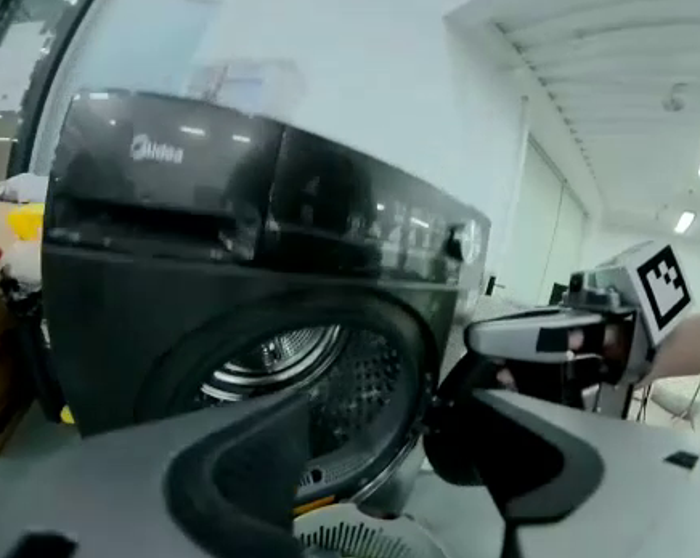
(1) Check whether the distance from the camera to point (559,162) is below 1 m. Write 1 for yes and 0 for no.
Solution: 0
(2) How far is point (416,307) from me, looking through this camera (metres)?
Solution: approx. 0.320 m
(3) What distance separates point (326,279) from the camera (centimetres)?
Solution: approx. 24.8 cm
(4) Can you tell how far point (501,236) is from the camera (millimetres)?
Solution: approx. 1816 mm
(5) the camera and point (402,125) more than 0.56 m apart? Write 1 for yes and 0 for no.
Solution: 1
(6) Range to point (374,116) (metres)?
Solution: approx. 1.081 m
